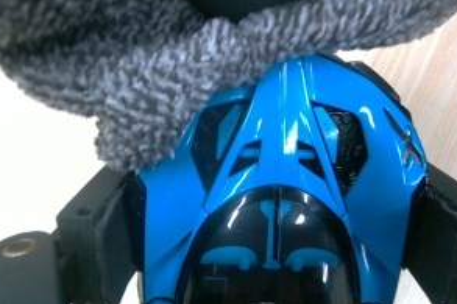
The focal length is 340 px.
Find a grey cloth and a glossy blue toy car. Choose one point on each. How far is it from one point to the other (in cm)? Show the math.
Grey cloth: pixel (100, 42), depth: about 6.3 cm
Glossy blue toy car: pixel (275, 201), depth: about 6.8 cm
Offset across the image: about 4.5 cm
Depth offset = 6.8 - 6.3 = 0.5 cm
Distance = sqrt(offset across the image^2 + depth offset^2) = sqrt(4.5^2 + 0.5^2) = 4.5 cm
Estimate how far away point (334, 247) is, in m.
0.07
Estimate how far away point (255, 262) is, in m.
0.07
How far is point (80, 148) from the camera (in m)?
0.19
